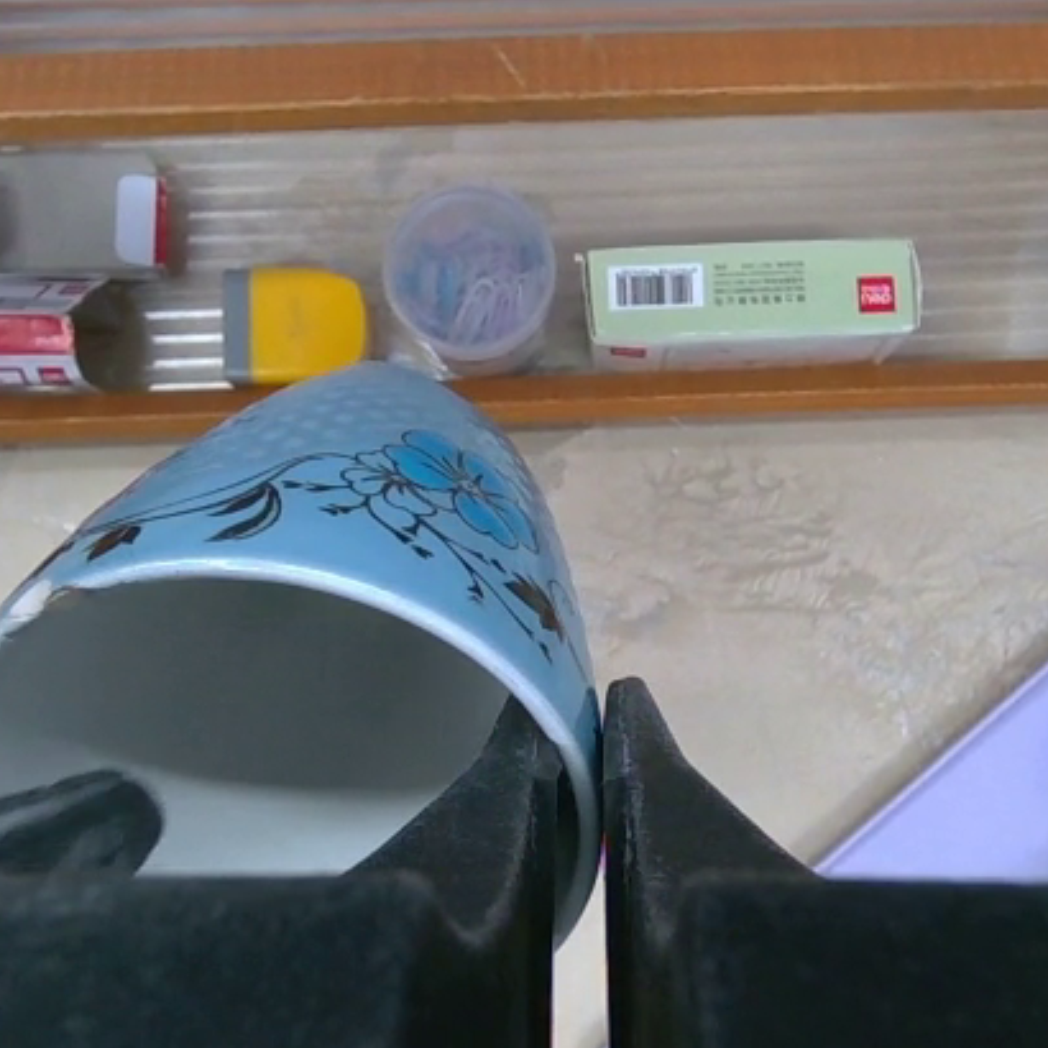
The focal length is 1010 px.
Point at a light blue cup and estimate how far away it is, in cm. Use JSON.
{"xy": [295, 630], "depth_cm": 17.5}
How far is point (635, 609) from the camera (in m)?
0.390
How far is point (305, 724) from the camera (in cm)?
17.3
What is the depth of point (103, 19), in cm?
40.0
